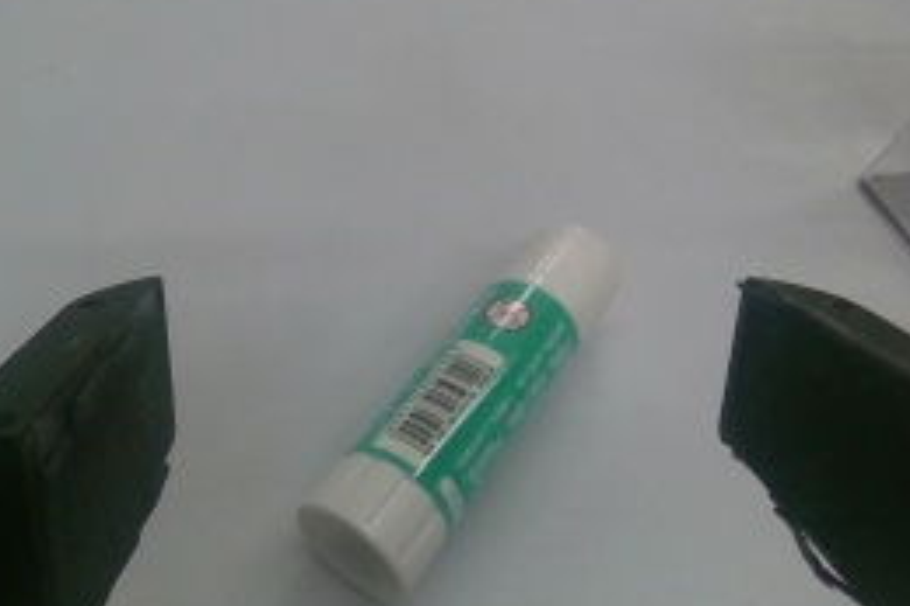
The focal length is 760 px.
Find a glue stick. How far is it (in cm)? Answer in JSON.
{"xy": [383, 509], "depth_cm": 13.6}
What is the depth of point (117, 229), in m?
0.193
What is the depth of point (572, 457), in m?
0.177
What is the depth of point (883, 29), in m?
0.330
